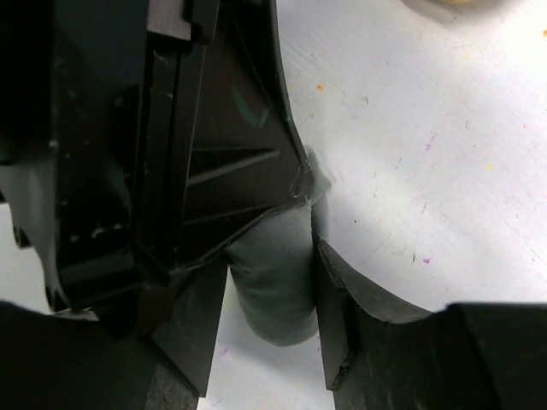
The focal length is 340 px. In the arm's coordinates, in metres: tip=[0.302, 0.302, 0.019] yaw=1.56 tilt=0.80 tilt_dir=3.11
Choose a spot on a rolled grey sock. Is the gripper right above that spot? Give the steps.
Rolled grey sock: pixel (275, 299)
Spot straight below the gripper: (268, 244)
Offset right in the picture ≈ 0.003 m
Offset up in the picture ≈ -0.018 m
Picture right, in the arm's axes = (cos(yaw), sin(yaw)) = (cos(1.56), sin(1.56)) = (0.011, 1.000)
Picture up, in the arm's axes = (-sin(yaw), cos(yaw)) = (-1.000, 0.011)
Move = offset right · picture right + offset up · picture up = 0.003 · (0.011, 1.000) + (-0.018) · (-1.000, 0.011) = (0.018, 0.003) m
New position = tip + move = (0.302, 0.302) + (0.018, 0.003) = (0.320, 0.305) m
Distance to move = √(0.018² + 0.003²) = 0.018 m
Lined up (within 0.02 m)? 0.018 < 0.02, so yes
